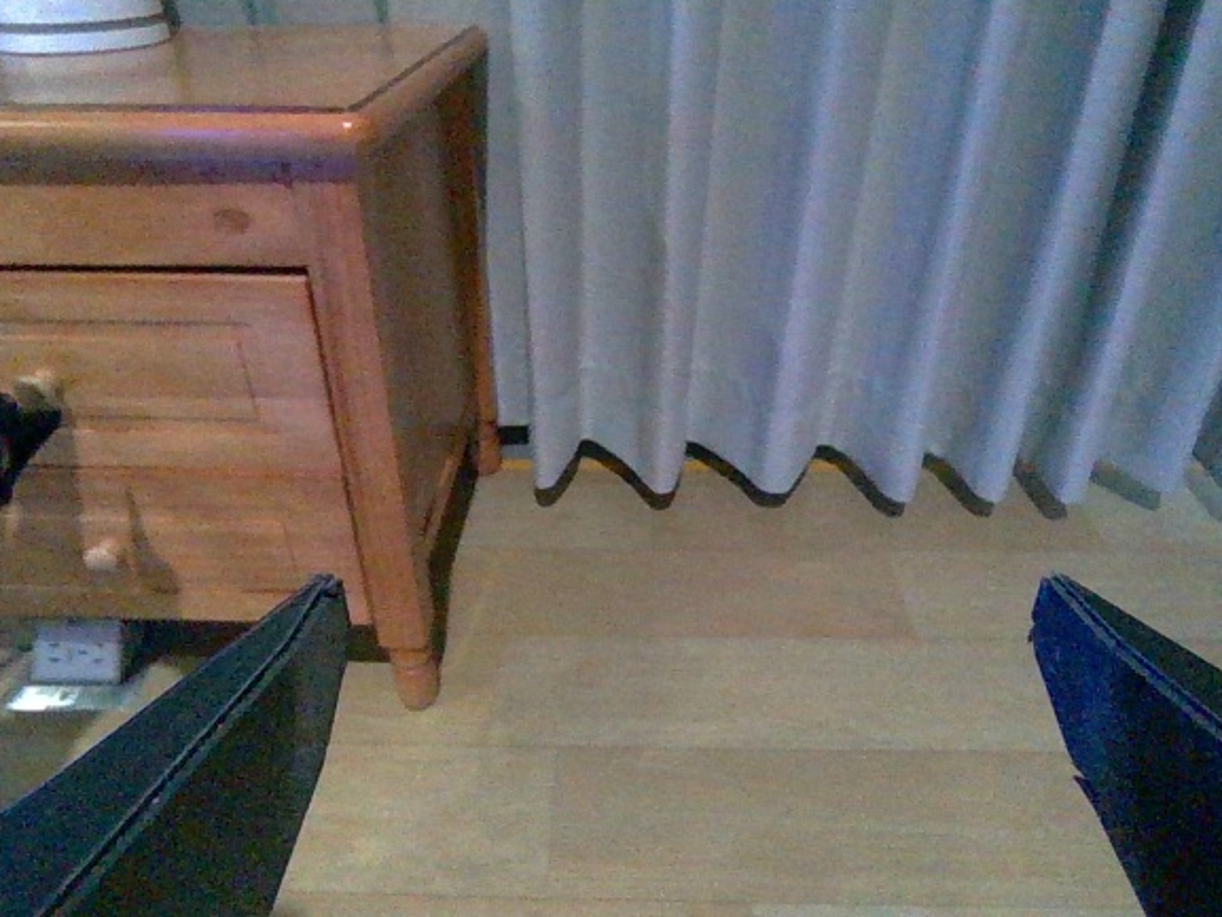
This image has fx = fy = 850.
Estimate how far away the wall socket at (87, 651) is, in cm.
71.4
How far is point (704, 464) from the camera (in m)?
1.054
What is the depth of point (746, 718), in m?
0.732
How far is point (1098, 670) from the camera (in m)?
0.088
